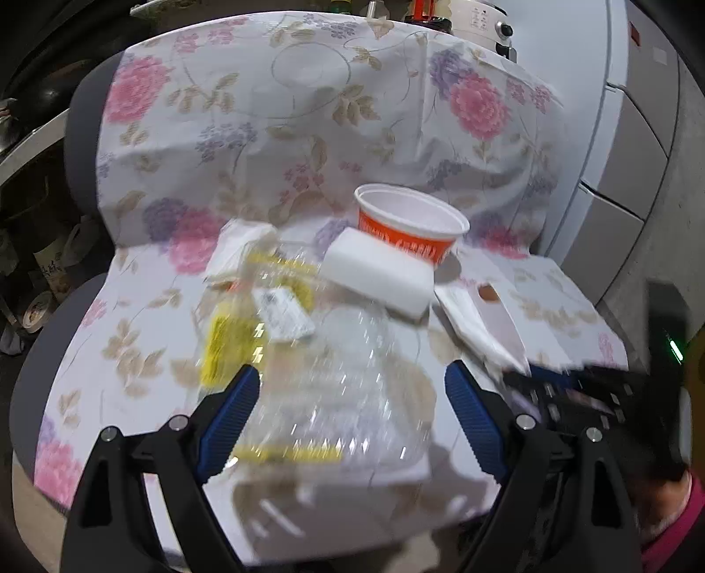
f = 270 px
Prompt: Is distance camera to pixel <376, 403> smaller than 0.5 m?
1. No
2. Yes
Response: 2.

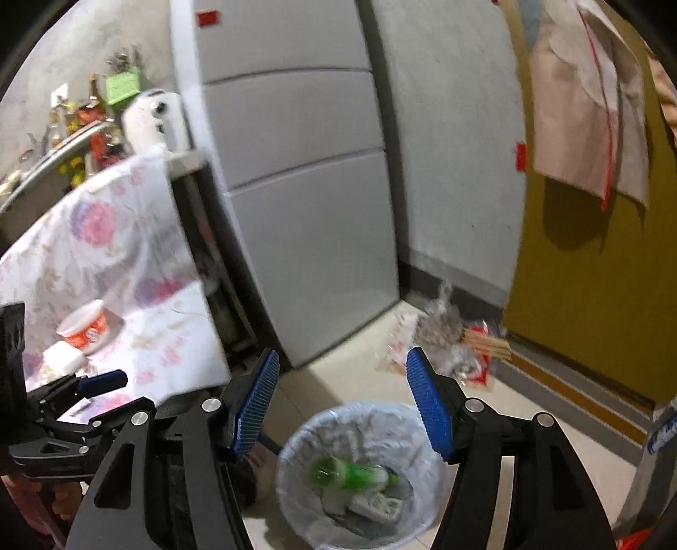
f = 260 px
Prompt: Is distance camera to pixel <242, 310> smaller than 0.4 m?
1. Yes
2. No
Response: 2.

